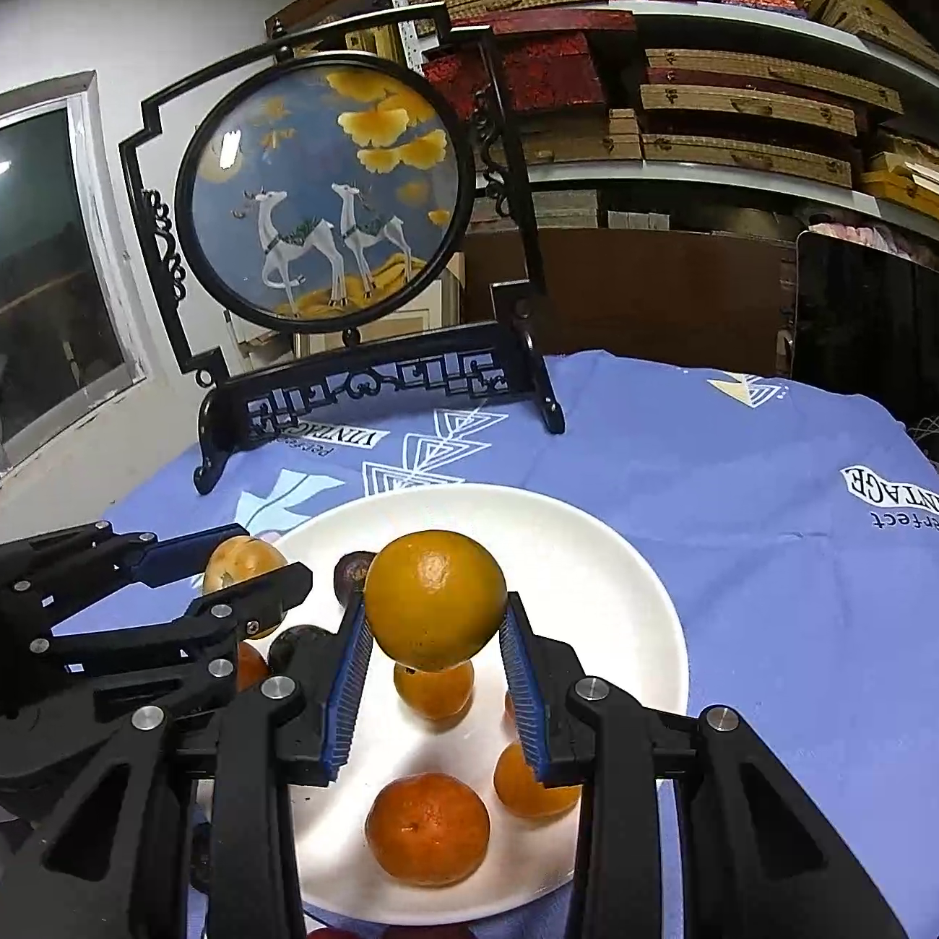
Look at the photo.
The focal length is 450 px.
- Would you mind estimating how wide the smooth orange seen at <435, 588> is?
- 3.4 cm
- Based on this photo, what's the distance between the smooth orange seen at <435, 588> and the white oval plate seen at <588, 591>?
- 16.0 cm
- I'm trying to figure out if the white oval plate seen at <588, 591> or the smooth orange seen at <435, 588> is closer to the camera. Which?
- the smooth orange
